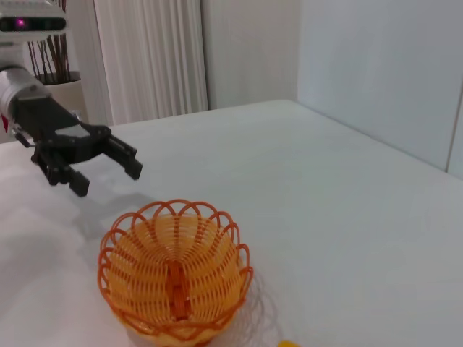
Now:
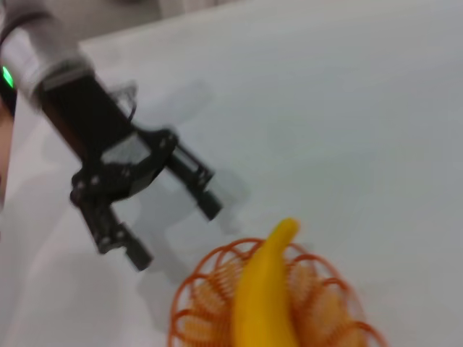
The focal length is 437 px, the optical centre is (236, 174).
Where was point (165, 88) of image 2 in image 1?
hidden
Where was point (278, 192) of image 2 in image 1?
[192, 196]
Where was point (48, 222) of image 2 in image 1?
[7, 218]
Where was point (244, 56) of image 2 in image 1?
[172, 135]
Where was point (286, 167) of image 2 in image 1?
[199, 185]
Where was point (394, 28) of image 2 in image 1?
[278, 123]
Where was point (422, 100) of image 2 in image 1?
[294, 153]
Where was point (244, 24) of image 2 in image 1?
[174, 121]
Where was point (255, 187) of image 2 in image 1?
[175, 195]
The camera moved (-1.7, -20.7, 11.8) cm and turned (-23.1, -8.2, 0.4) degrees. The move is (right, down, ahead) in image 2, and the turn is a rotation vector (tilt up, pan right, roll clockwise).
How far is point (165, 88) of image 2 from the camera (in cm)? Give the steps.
Same point in image 1: hidden, so can't triangulate
Depth by eye ≈ 52.8 cm
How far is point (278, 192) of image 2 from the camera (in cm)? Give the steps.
Same point in image 1: (192, 196)
Lens distortion: small
Corrected for the turn = (192, 196) rotated by (23.1, 8.2, -0.4) degrees = (254, 13)
Shift in y = 13 - 192 = -179 px
Pixels from centre = 13 - 174 = -161 px
Depth = (focal length × move down - pixels from centre × move ahead) / shift = (437 × (-20.7) - (-161) × 11.8) / (-179) = (-9045.9 - (-1899.8)) / (-179) = -7146.1 / (-179) = 39.9 cm
